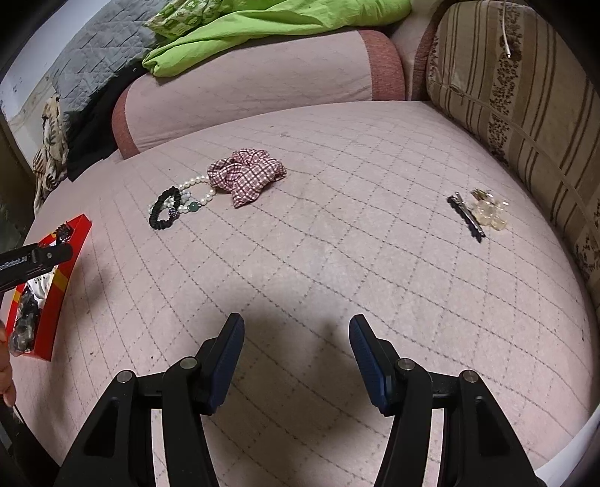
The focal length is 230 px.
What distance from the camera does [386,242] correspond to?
19.1 cm

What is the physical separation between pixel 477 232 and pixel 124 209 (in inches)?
18.95

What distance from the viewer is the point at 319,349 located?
0.149 metres

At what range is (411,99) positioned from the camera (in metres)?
0.428

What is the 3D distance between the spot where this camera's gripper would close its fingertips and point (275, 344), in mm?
41

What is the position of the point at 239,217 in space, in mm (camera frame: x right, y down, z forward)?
(-61, -45, 240)

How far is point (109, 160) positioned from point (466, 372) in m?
0.826

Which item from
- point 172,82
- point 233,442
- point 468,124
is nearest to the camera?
point 233,442

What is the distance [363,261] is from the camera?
0.606ft

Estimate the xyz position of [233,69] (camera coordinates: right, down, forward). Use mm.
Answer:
(-139, -419, 368)

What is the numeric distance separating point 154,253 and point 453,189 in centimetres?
35.9

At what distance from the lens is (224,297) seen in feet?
0.609

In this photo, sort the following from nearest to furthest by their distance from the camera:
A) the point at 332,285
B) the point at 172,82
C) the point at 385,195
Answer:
1. the point at 332,285
2. the point at 385,195
3. the point at 172,82

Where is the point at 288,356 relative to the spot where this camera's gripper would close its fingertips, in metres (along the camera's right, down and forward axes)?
(-0.007, 0.032, 0.021)

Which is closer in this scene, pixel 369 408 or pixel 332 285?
pixel 369 408

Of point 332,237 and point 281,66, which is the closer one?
point 332,237

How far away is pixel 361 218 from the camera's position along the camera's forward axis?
0.212 metres

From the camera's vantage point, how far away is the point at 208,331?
169mm

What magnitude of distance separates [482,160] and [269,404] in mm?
420

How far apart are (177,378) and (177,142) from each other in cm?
50.6

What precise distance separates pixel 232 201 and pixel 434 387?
25.9 cm

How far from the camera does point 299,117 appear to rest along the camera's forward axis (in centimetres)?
37.4

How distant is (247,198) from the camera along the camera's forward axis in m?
0.240

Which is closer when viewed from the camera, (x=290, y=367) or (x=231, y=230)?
(x=290, y=367)

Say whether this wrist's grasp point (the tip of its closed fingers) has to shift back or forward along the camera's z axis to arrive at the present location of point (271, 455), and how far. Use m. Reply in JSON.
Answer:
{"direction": "back", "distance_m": 0.020}

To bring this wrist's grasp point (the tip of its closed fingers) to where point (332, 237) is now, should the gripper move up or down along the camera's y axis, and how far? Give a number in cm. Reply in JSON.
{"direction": "up", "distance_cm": 5.5}

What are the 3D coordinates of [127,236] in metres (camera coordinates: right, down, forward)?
(-0.234, -0.030, 0.255)
